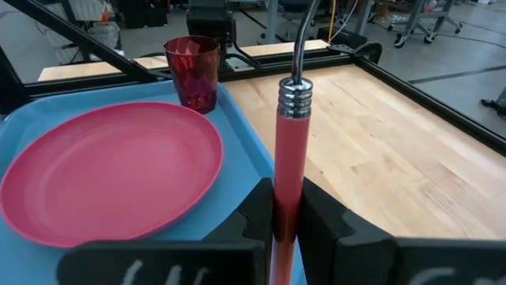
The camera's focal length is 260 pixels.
> Along the tool's pointing axis, how far past the tip is the dark red cup at 201,63? Answer in millimetres. Answer in a sentence.
Only counting the approach direction, the dark red cup at 201,63 is forward of the fingertip plane by 313 mm.
> The dark red cup at 201,63, left of the hand or right of it? Answer in a sentence.
Relative to the gripper, the dark red cup at 201,63 is on the left.
> What is the up/down distance the TCP must travel in the tool frame to align with the dark red cup at 201,63? Answer in millimetres. Answer in a sentence.
Viewed through the wrist-mounted camera, the dark red cup at 201,63 is displaced vertically from the gripper's boresight by 33 mm up.
